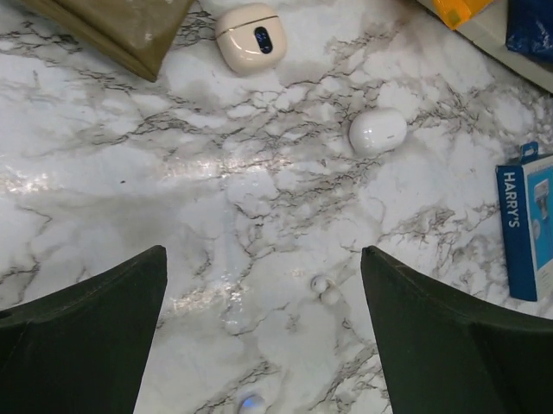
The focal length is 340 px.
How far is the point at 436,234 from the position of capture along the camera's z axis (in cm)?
38.9

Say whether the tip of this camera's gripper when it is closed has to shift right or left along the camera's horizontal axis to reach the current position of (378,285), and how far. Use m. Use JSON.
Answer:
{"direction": "right", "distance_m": 0.043}

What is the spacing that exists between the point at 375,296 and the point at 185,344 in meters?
0.162

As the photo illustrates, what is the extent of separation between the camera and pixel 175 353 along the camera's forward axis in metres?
0.234

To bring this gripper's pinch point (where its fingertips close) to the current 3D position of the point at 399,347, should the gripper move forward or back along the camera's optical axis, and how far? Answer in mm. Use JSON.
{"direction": "back", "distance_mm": 45}

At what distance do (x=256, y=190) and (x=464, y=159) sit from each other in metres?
0.295

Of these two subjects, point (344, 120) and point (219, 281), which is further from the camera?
point (344, 120)

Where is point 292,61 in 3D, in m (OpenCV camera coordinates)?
(0.011, -0.126, 0.284)

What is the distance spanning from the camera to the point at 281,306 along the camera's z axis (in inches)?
10.98

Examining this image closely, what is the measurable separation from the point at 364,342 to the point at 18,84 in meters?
0.335

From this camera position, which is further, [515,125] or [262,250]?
[515,125]

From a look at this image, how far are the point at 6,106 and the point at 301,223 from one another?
0.691 feet

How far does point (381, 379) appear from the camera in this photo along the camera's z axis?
34.1cm

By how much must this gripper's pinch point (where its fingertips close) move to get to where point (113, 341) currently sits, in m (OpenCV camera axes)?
(-0.042, 0.020, -0.050)

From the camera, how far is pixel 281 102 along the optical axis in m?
0.279

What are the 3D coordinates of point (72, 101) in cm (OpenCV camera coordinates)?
(-12.4, -6.6, 20.1)

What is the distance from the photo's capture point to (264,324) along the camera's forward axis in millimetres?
271

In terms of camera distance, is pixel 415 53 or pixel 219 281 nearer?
pixel 219 281

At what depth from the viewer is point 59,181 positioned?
19.8cm

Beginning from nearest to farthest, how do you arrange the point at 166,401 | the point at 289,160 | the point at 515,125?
1. the point at 166,401
2. the point at 289,160
3. the point at 515,125

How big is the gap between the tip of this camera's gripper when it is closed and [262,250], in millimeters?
121

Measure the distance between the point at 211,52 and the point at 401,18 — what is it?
229 mm

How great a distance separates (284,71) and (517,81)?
0.410m

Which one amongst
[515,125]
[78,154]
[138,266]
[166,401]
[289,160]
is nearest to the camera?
[138,266]

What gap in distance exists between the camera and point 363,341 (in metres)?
0.328

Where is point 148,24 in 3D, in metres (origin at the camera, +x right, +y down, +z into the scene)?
(-0.075, -0.107, 0.192)

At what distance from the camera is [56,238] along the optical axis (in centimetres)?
19.7
